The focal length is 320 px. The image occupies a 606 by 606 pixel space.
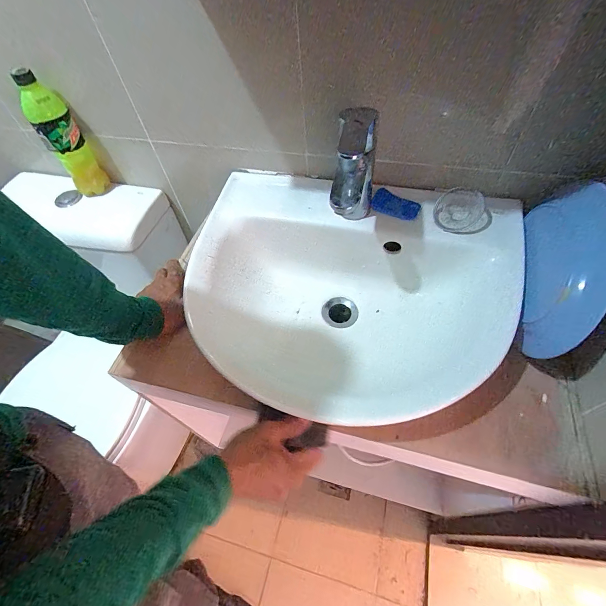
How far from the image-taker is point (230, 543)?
0.944m

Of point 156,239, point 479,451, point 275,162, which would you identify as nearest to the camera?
point 479,451

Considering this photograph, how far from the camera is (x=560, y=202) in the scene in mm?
419

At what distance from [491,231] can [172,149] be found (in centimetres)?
56.1

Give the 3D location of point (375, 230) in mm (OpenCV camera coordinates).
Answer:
(113, -114, 506)

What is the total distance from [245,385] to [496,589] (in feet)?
3.154

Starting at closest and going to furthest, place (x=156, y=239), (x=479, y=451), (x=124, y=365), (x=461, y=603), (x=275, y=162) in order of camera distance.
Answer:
(x=479, y=451), (x=124, y=365), (x=275, y=162), (x=156, y=239), (x=461, y=603)

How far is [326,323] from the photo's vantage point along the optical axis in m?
0.565

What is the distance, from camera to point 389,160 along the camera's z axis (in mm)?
480

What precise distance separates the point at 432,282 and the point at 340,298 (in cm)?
15.6

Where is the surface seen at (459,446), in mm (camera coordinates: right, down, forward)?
(191, 176, 394)

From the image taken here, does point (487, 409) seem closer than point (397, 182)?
Yes

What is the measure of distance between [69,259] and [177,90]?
1.040 feet

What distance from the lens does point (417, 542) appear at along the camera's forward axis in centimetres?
92.5

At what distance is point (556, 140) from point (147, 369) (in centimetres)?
62.9

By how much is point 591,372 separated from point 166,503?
1.695ft

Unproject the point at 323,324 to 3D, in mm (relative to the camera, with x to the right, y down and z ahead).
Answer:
(37, 38, 563)

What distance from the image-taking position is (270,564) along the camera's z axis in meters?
0.920

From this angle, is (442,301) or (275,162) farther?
(275,162)

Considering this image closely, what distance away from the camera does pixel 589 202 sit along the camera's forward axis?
1.280ft

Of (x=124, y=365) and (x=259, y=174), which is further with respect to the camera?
(x=259, y=174)

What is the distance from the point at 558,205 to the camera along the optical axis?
1.375 feet

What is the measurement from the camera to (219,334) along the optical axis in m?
0.466
